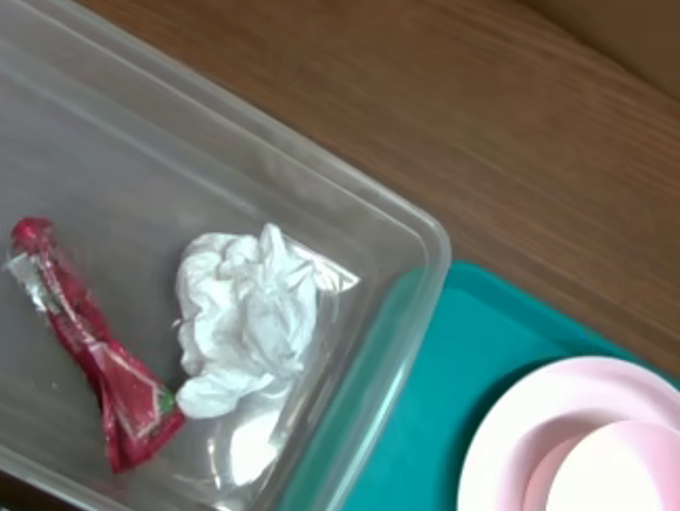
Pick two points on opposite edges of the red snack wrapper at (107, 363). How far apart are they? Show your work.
Real span ~ 13.4 cm
Opposite edges: (32, 217), (154, 454)
Apparent span = sqrt((154 - 32)**2 + (454 - 217)**2) = 267 px
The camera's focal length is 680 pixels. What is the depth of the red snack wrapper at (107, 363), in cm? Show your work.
Depth = focal length * real span / apparent span = 680 * 13.4 / 267 = 34.1 cm
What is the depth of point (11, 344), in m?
0.368
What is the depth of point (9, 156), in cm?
38.1
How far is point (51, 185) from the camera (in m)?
0.384
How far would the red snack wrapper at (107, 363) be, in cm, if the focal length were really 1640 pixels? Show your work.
Depth = focal length * real span / apparent span = 1640 * 13.4 / 267 = 82.3 cm
